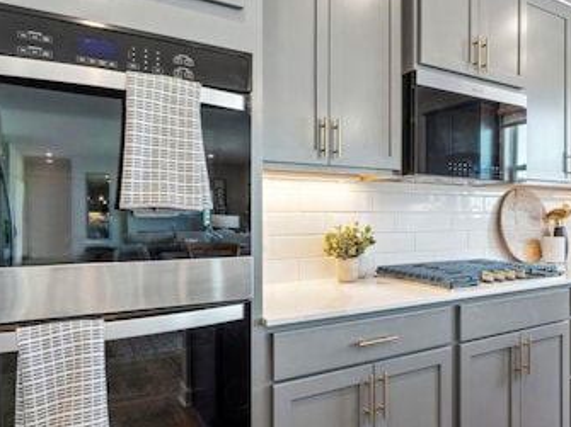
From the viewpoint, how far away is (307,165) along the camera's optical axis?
181cm

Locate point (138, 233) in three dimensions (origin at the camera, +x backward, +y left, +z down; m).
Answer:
(-1.23, 0.36, 0.05)

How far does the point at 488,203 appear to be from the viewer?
2.70 meters

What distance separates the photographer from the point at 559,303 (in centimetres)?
203

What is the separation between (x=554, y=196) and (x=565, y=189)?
0.27 ft

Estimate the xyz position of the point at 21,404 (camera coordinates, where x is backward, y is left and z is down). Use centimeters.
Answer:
(-107, 55, 41)

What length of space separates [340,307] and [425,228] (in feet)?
3.70

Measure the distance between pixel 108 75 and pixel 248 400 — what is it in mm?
943

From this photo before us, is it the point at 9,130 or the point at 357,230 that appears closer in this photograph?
the point at 9,130

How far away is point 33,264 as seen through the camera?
1.13m

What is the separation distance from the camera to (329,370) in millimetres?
1505

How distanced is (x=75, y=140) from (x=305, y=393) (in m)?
0.97

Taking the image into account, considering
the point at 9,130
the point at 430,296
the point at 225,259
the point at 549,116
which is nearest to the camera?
the point at 9,130

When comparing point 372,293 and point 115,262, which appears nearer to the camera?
point 115,262

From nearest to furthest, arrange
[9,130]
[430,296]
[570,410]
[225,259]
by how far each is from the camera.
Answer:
[9,130]
[225,259]
[430,296]
[570,410]

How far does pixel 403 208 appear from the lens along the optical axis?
2.41m

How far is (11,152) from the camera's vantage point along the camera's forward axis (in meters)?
1.11

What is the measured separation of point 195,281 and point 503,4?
1.98 meters

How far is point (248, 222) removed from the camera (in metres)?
1.37

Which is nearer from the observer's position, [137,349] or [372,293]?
[137,349]

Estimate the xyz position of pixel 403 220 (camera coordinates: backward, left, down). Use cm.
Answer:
(-241, -64, 4)

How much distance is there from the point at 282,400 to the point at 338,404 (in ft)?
0.70

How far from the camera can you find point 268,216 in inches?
82.4
